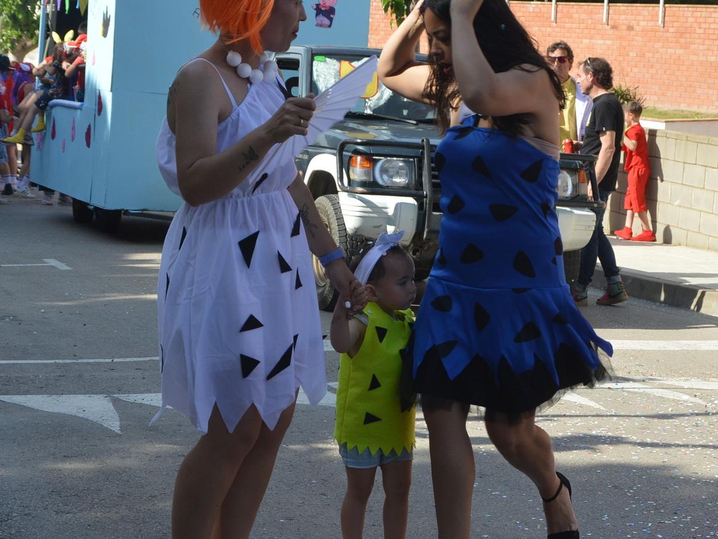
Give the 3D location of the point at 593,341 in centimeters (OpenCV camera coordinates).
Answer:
(73, 23, 385)

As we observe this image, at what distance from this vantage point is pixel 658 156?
13989 mm

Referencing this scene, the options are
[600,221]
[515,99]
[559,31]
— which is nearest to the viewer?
[515,99]

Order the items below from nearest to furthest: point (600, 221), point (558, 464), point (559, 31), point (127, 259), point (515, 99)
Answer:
point (515, 99)
point (558, 464)
point (600, 221)
point (127, 259)
point (559, 31)

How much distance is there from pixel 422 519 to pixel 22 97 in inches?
565

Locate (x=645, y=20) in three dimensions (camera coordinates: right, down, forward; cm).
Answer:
(643, -558, 2768)

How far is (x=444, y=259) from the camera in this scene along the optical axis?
3.72 meters

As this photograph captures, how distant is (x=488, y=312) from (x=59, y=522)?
5.83 feet

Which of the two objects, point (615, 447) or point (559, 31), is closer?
point (615, 447)

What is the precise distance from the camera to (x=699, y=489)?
498 centimetres

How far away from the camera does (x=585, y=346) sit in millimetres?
3780

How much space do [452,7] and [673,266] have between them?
29.3 feet

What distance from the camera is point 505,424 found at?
3.74 metres

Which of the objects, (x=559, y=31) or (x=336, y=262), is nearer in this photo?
(x=336, y=262)

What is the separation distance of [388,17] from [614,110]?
10665 millimetres

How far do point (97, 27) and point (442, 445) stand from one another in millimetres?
9727

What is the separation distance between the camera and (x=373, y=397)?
12.6 feet

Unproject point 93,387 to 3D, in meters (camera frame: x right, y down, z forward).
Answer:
(-1.35, 0.60, 6.50)

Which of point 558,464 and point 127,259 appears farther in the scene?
point 127,259

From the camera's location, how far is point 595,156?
10297mm

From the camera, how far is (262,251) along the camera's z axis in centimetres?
345

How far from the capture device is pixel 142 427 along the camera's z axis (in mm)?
5733

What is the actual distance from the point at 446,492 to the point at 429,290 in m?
0.60
